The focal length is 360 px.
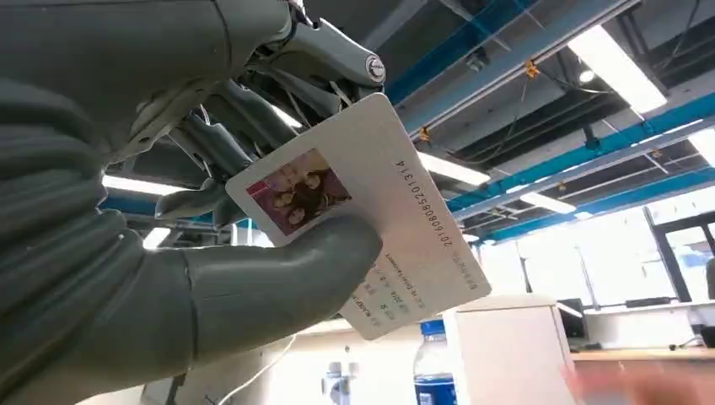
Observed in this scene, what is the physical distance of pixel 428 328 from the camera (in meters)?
0.389
